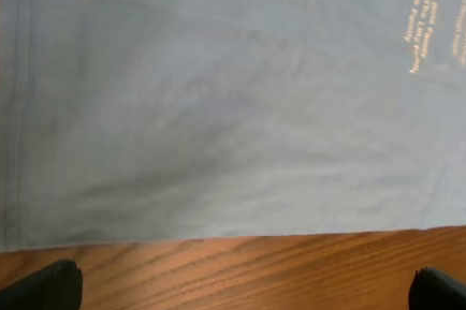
How far does the hand need to go straight ahead to be even with the cloth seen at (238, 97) (metres)?
Answer: 0.146 meters
sideways offset the cloth vs gripper
(Unit: metres)
Answer: left: 0.005 meters
